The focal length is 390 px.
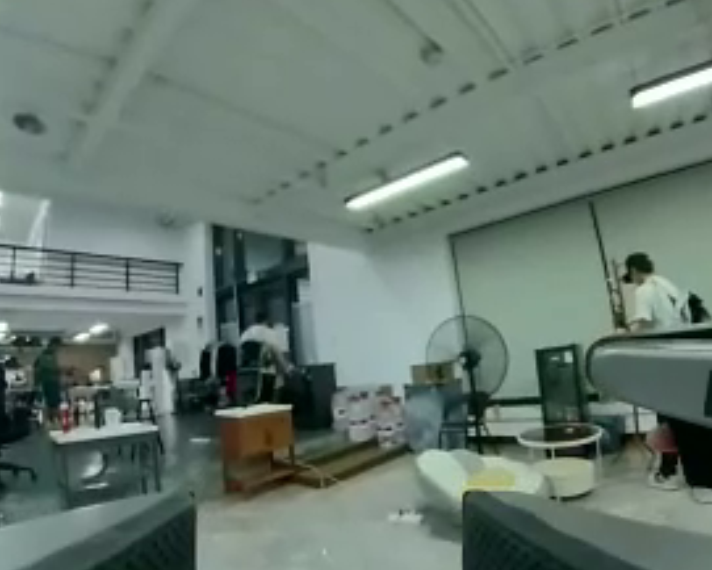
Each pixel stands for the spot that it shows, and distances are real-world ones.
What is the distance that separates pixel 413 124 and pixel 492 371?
2264 millimetres

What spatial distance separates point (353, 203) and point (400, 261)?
1.82m

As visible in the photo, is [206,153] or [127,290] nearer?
[206,153]

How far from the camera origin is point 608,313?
3856 mm

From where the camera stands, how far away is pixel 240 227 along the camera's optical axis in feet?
13.18

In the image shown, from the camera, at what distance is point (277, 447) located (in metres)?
3.45

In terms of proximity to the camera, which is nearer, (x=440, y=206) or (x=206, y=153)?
(x=206, y=153)

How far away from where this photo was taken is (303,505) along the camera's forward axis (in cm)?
288.3

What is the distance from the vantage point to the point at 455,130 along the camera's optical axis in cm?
312.0

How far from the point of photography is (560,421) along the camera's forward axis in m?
3.38

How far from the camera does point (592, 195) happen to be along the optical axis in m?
3.98

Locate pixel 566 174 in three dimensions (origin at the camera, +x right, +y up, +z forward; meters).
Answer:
(2.293, 1.211, 4.017)

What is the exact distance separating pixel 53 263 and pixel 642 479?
729.2 centimetres

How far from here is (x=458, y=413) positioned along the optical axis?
4159mm

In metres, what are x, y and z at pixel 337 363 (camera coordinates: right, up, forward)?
(-0.266, -1.161, 5.734)

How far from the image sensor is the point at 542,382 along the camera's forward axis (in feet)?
11.44

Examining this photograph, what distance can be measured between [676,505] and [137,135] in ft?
14.75

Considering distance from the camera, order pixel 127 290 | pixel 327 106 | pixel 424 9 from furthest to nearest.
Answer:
pixel 127 290
pixel 327 106
pixel 424 9

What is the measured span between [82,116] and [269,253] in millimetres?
3646

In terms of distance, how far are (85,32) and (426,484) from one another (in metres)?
3.36

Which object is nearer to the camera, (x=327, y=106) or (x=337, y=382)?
(x=327, y=106)

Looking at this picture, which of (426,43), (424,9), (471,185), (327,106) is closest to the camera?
(424,9)

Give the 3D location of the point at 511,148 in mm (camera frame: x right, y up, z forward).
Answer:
(1466, 1293, 3547)
